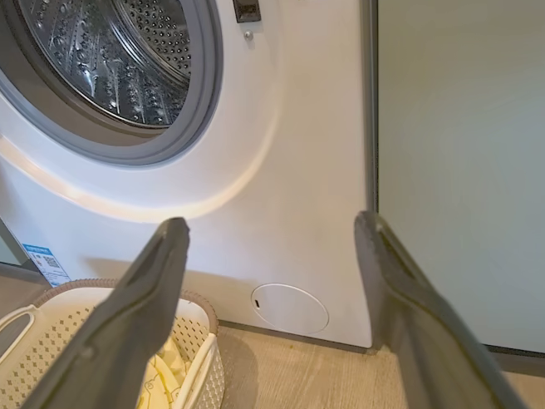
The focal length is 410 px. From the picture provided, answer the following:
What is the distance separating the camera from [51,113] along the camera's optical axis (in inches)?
19.91

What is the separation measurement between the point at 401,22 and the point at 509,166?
155 mm

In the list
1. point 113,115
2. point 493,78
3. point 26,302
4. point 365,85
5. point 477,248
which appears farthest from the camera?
point 26,302

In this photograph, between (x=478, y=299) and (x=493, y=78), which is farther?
(x=478, y=299)

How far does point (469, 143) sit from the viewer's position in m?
0.34

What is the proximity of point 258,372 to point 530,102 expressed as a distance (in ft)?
1.61

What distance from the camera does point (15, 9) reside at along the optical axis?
1.560ft

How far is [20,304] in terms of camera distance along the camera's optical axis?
0.82 meters

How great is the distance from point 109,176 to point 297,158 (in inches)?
10.85

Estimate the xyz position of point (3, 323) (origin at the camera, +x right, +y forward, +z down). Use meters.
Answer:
(-0.349, 0.533, 0.155)

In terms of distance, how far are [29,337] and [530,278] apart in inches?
24.53

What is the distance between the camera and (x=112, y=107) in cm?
52.6

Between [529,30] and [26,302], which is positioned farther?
[26,302]

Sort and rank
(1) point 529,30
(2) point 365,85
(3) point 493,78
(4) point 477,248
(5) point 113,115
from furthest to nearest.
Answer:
(5) point 113,115, (4) point 477,248, (2) point 365,85, (3) point 493,78, (1) point 529,30

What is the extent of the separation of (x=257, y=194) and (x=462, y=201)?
205 millimetres

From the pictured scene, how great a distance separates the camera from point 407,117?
0.34 meters

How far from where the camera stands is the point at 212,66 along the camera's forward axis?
37.8 centimetres

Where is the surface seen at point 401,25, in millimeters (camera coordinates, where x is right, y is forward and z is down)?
(96, 292, -133)

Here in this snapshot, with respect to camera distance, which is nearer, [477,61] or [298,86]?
[477,61]

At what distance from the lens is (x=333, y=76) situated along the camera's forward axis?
332 mm

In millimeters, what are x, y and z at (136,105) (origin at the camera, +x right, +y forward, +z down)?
(-173, 510, -126)

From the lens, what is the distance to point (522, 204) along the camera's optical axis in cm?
36.0

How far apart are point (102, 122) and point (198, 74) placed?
0.662ft
